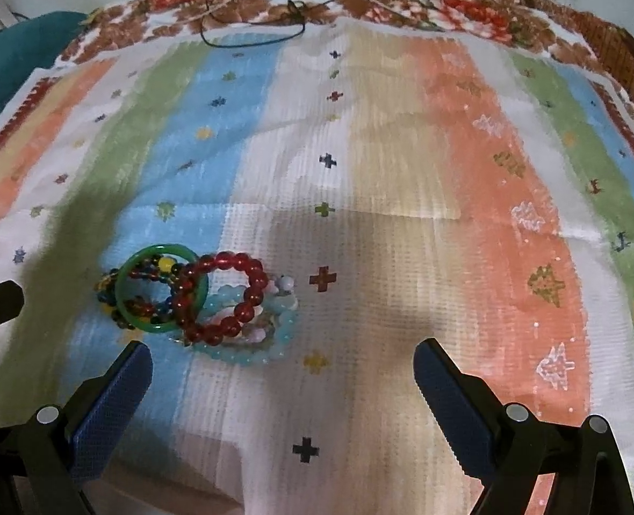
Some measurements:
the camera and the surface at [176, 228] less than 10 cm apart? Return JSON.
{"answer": false}

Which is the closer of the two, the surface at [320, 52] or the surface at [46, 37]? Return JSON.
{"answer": "surface at [320, 52]"}

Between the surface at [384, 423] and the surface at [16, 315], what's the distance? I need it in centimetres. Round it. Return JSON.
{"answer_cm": 21}

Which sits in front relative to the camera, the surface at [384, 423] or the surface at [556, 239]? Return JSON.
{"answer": "surface at [384, 423]"}

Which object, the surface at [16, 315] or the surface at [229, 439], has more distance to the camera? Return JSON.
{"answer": "surface at [229, 439]"}

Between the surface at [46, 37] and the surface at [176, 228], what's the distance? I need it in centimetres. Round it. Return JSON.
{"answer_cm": 82}

